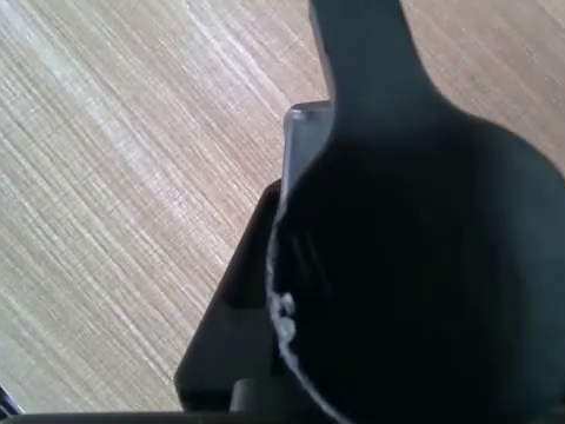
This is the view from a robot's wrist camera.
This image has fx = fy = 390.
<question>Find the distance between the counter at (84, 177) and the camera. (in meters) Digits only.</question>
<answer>0.205</answer>
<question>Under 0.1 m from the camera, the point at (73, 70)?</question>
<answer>No.</answer>
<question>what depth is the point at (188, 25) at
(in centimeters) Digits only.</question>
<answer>21.5</answer>
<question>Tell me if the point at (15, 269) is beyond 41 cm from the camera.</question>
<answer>No.</answer>
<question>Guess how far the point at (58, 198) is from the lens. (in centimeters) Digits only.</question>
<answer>20.4</answer>
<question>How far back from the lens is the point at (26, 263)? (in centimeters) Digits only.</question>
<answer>20.0</answer>
